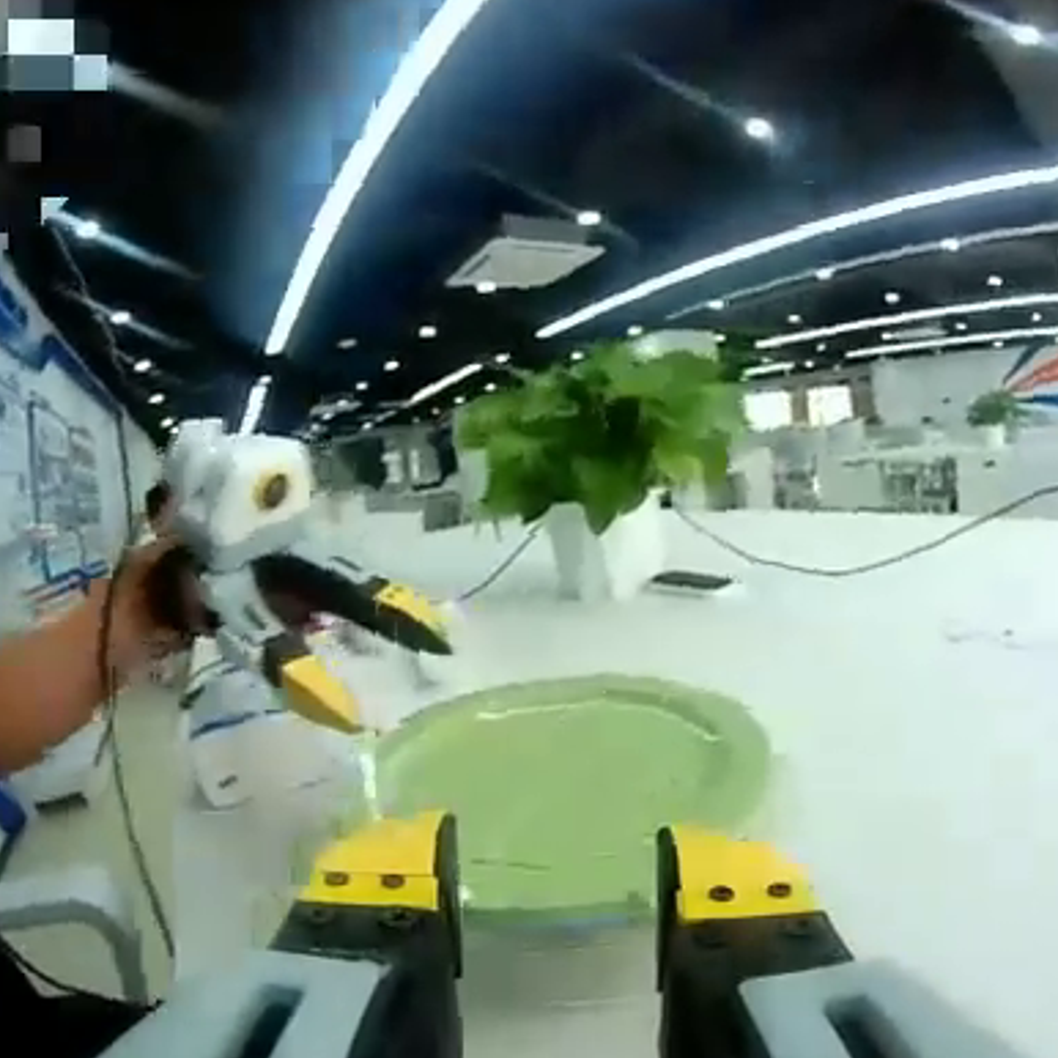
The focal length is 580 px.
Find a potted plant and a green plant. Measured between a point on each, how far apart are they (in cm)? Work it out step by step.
Potted plant: pixel (999, 409), depth ≈ 306.6 cm
Green plant: pixel (596, 431), depth ≈ 64.6 cm
Gap in the image plane ≈ 285.0 cm
Depth gap = 306.6 - 64.6 = 242.0 cm
Total distance = √(gap in the image plane² + depth gap²) = √(285.0² + 242.0²) = 373.9 cm
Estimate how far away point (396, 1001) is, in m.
0.049
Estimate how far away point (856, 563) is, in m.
0.750
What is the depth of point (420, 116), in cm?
237.8
